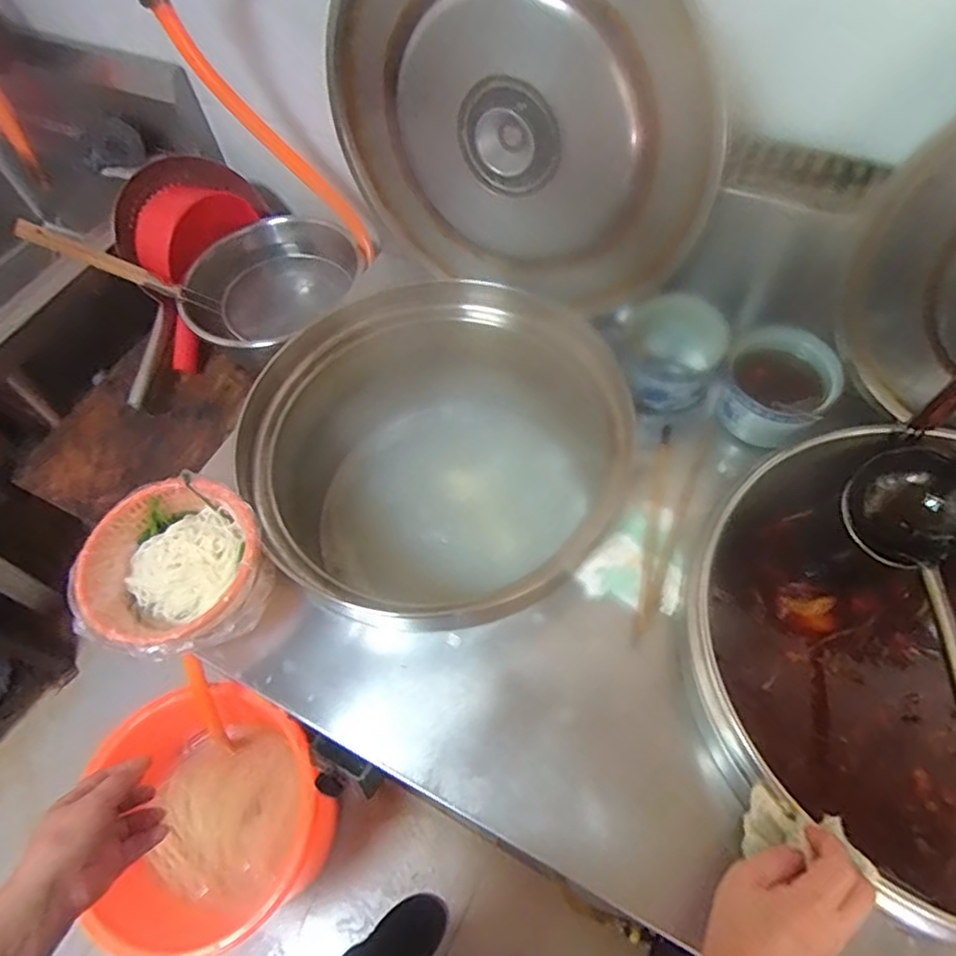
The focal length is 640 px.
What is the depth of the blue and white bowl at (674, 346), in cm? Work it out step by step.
Edge pixels: (674, 292), (674, 413)
True size ~ 14.2 cm
Size in the image = 413 - 292 = 121 px
Depth = focal length * true size / size in the image = 640 * 14.2 / 121 = 75.1 cm
